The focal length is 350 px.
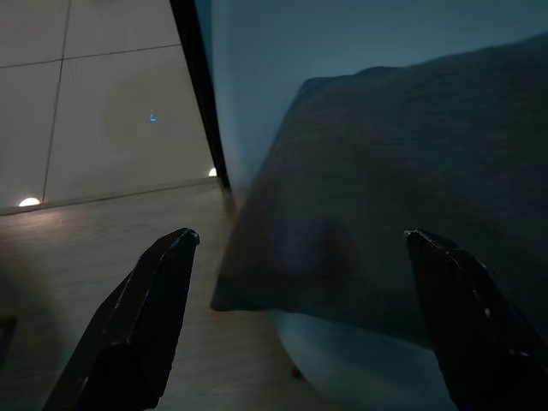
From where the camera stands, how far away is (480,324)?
0.07m

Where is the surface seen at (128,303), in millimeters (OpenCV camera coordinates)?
(-31, 21, 73)

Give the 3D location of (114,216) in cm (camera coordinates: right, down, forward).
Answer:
(-40.3, 3.1, 86.4)

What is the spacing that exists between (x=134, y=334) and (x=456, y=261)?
74 mm

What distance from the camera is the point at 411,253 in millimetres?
110

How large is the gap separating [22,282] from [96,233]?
0.637ft

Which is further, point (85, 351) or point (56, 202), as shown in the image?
point (56, 202)

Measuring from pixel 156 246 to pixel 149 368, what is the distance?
3.1 cm

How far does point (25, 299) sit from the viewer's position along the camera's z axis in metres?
0.80

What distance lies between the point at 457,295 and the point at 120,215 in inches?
35.21

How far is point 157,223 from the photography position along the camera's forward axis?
33.54 inches

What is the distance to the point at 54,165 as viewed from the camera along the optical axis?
3.109ft

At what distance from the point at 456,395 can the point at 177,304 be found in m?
0.07

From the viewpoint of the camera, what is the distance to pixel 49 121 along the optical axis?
40.94 inches

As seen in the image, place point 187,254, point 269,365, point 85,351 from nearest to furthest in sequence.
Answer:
point 85,351
point 187,254
point 269,365

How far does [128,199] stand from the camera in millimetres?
888

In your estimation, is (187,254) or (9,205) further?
(9,205)

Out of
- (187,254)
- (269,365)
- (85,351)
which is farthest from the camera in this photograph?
(269,365)

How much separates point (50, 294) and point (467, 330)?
3.069ft

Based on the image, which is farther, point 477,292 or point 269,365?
point 269,365

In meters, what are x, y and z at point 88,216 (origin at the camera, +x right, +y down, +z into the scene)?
(-0.469, 0.031, 0.867)

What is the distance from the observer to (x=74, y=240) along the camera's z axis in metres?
0.84

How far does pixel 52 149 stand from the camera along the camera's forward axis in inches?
38.57
